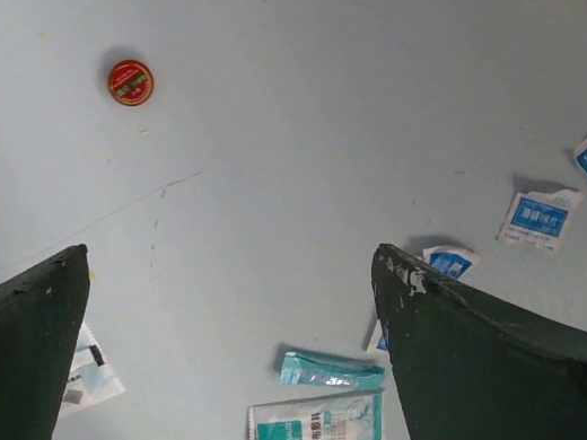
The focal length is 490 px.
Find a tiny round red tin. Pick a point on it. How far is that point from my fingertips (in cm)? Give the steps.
Where the fingertips would meet: at (228, 258), depth ≈ 14.9 cm
Tiny round red tin: at (129, 79), depth ≈ 27.4 cm
Forward = object depth - fingertip depth = 27.4 - 14.9 = 12.5 cm
Right of the fingertips ≈ -5.7 cm
Down from the fingertips ≈ -8.5 cm
Straight-line distance = √(forward² + right² + down²) = √(12.5² + (-5.7)² + (-8.5)²) = 16.2 cm
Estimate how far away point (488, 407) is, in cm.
8.2
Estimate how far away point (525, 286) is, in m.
0.345
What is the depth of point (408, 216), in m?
0.321
